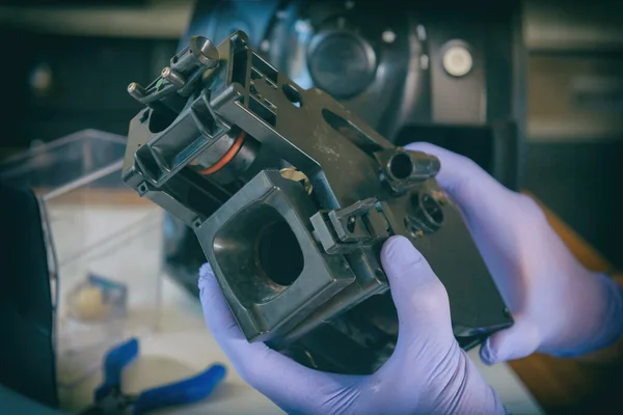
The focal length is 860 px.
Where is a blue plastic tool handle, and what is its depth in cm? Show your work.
Location: (116, 366)
Endpoints: (96, 402), (133, 338)
Size in the image = √((133 - 96)² + (402 - 338)²) = 74 px
True size ≈ 5.3 cm
Depth = focal length × true size / size in the image = 860 × 5.3 / 74 = 61.6 cm
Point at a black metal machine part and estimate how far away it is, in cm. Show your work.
Location: (297, 205)
Endpoints: (132, 84), (471, 346)
Size in the image = √((471 - 132)² + (346 - 84)²) = 428 px
True size ≈ 24.0 cm
Depth = focal length × true size / size in the image = 860 × 24.0 / 428 = 48.2 cm
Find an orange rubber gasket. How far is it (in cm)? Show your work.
Location: (225, 156)
Endpoints: (207, 174), (245, 133)
Size in the image = √((245 - 207)² + (174 - 133)²) = 56 px
True size ≈ 3.1 cm
Depth = focal length × true size / size in the image = 860 × 3.1 / 56 = 47.6 cm
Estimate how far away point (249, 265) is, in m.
0.494
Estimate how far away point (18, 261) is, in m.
0.582
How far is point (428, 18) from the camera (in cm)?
70.3
